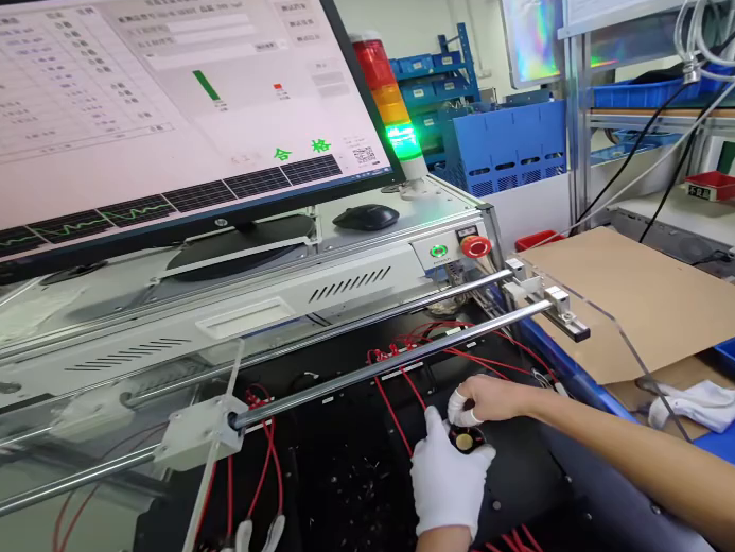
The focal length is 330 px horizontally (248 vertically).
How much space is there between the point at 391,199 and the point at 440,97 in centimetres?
342.6

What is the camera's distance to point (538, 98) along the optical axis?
2.355 ft

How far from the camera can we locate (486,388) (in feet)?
1.331

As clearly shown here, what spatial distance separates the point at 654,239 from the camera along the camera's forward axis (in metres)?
0.741

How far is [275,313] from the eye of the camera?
44.4 cm

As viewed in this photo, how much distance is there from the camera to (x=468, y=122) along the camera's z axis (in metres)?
0.717

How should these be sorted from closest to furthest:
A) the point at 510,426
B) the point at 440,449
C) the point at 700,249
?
the point at 440,449
the point at 510,426
the point at 700,249

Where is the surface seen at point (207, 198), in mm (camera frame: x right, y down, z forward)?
(-192, -132, 467)

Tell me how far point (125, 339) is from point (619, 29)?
1311 millimetres

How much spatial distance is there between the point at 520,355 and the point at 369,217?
1.615 feet

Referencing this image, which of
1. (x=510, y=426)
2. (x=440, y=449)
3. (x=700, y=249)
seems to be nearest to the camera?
(x=440, y=449)

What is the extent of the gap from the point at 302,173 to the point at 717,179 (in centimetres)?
112.0

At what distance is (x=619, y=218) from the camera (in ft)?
2.732

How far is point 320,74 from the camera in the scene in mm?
365

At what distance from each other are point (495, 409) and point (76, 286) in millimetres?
619

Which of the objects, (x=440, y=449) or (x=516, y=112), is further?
(x=516, y=112)

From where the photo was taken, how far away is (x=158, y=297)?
472 millimetres

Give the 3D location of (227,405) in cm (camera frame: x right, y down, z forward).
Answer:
(-12.5, 15.9, 39.0)

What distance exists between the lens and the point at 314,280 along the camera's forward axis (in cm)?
42.5

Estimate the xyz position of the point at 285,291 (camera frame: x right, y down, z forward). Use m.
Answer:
(-0.088, 0.020, 0.428)

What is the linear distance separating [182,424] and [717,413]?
632 millimetres

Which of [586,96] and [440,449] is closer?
[440,449]
